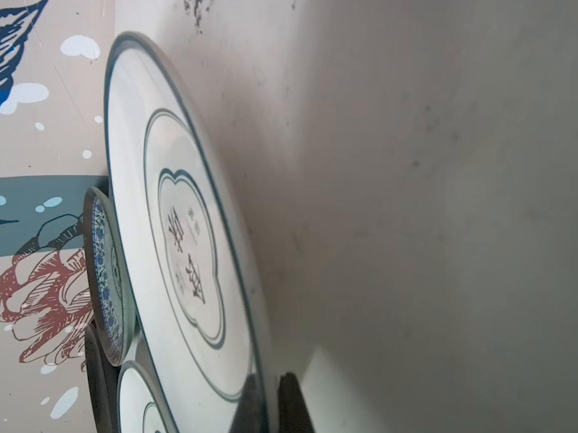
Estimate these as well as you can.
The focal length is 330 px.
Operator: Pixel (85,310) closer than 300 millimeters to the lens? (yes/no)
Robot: No
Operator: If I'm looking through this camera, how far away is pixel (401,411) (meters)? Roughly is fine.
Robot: Looks like 0.09 meters.
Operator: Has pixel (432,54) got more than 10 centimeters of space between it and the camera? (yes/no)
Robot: No
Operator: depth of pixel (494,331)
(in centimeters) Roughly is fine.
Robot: Maybe 7 centimeters.
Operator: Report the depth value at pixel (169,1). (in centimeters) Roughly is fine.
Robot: That's 17 centimeters.
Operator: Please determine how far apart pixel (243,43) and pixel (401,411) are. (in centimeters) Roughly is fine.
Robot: Estimated: 12 centimeters.
